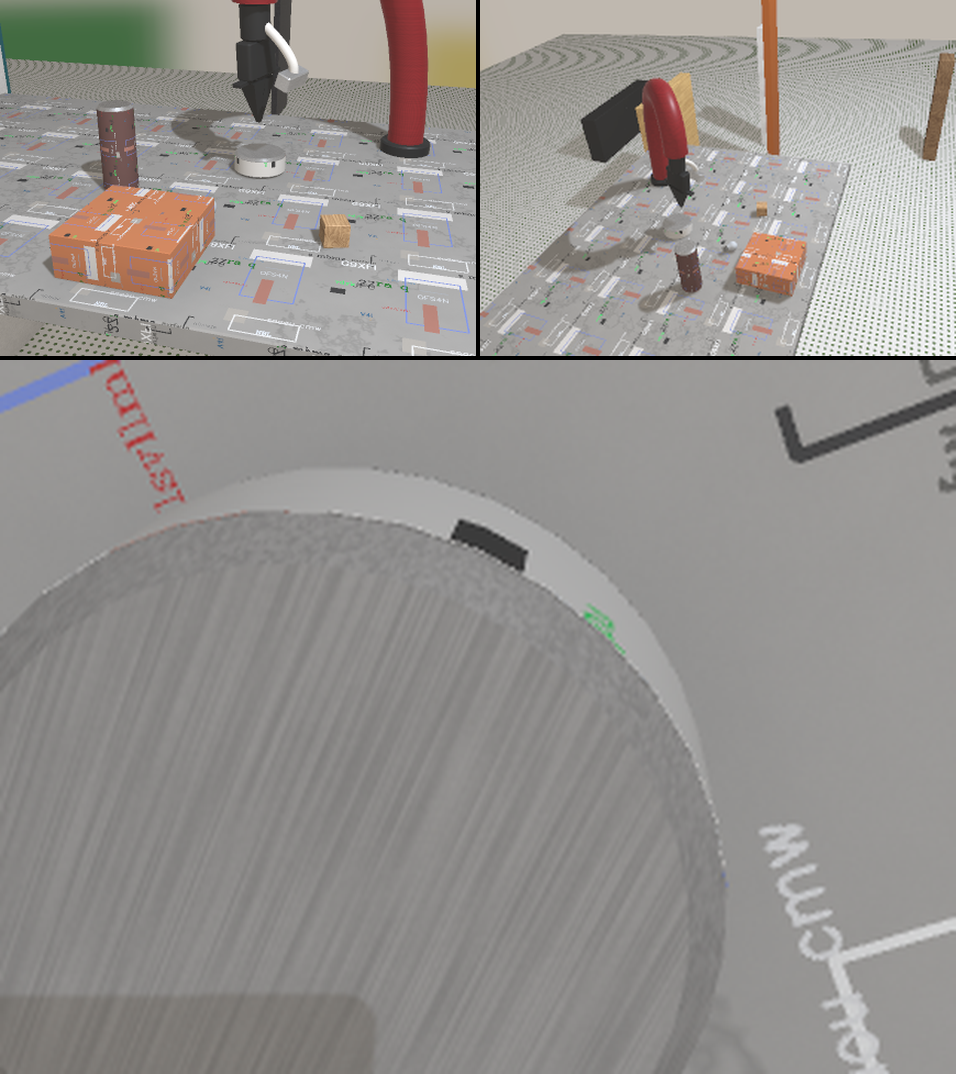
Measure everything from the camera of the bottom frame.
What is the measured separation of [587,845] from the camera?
0.435ft

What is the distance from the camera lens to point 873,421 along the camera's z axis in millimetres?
151

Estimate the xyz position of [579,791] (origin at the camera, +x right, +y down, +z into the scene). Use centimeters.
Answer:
(1.0, 0.7, 13.1)

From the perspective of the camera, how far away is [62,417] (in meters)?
0.158

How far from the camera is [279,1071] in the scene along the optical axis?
0.473 feet

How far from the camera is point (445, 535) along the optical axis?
5.11 inches

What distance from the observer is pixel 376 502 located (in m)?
0.136

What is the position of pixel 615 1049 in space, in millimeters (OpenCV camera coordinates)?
(14, 34, 140)

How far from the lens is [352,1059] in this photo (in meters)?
0.143

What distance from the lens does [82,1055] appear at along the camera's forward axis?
14.5cm

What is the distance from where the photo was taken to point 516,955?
13.7 centimetres

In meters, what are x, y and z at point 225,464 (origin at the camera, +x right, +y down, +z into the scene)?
(-0.029, -0.029, 0.159)
